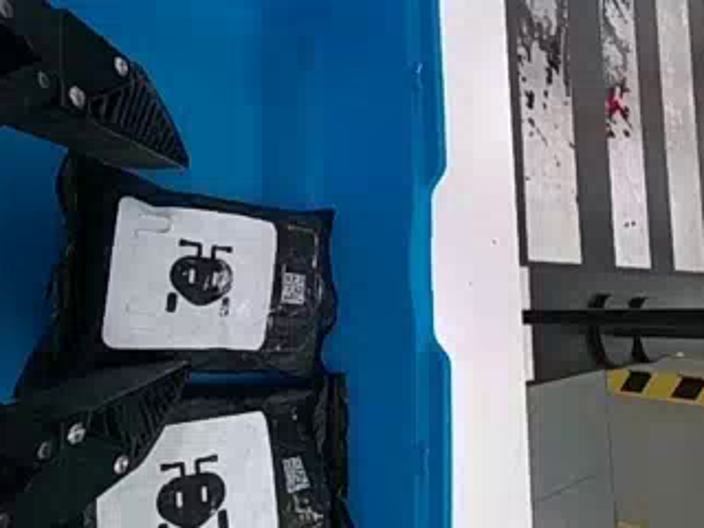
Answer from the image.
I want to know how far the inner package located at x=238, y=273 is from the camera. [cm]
21.2 centimeters
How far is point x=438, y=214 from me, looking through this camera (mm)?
338 millimeters
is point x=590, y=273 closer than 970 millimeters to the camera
no
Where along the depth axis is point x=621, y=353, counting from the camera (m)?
2.091 meters
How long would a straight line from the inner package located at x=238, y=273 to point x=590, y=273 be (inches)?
83.4 inches
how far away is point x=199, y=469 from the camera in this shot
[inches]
7.3 inches
